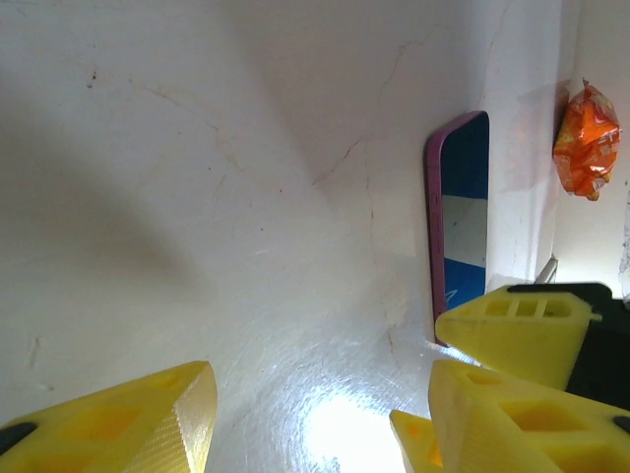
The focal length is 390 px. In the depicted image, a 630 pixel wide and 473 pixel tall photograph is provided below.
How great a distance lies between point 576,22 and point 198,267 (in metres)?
0.530

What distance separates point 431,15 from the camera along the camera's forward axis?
19.2cm

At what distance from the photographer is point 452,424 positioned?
0.261ft

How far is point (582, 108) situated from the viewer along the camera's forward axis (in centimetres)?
40.8

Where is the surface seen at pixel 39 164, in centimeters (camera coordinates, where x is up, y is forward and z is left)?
(1.5, 8.0, 5.7)

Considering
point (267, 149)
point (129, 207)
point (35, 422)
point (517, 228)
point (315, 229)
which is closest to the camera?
point (35, 422)

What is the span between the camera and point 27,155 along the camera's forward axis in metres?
0.078

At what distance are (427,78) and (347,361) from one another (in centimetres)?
14.8

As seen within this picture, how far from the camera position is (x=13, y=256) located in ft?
0.258

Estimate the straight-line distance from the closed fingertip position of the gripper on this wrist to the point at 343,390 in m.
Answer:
0.098

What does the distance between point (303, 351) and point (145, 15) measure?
0.404 ft

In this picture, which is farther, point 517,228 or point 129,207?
point 517,228

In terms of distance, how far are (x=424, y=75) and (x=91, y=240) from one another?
173 mm

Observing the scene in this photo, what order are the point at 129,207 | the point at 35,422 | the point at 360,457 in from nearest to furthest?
the point at 35,422, the point at 129,207, the point at 360,457

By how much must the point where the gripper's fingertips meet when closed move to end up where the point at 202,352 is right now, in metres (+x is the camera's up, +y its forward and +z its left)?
(-0.001, 0.025, 0.036)

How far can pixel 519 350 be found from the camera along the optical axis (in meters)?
0.170

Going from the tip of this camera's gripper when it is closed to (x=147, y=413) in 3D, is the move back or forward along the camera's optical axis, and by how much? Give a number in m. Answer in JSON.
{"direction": "back", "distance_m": 0.026}

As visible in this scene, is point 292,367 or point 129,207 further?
point 292,367

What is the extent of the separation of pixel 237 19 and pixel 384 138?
8.7cm

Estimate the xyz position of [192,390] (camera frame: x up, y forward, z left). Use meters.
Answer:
(-0.031, 0.078, 0.025)

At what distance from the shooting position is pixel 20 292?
0.264 feet

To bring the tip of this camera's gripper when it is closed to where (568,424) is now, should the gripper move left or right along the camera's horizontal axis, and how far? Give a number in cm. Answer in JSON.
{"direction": "right", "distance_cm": 4.2}

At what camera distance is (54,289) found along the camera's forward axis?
8.5 centimetres

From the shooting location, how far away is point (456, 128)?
219mm

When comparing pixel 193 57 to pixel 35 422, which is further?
pixel 193 57

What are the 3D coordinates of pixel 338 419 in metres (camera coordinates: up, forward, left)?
(-0.087, 0.183, -0.011)
